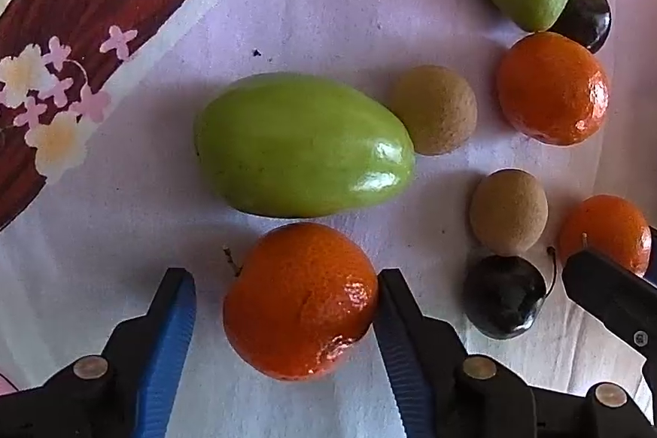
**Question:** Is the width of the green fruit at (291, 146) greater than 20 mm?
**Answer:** Yes.

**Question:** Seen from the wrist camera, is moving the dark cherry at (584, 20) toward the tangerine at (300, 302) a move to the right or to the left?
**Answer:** Left.

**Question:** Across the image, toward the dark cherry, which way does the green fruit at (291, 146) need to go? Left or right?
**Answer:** Right.

